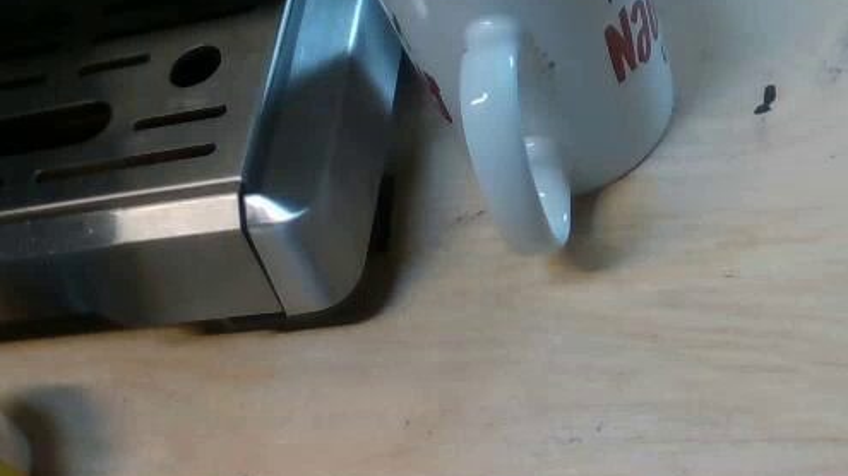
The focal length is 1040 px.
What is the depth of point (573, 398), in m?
0.314
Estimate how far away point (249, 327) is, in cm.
36.3
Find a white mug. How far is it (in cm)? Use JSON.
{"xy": [514, 14], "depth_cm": 28.8}
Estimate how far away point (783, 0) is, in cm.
38.2
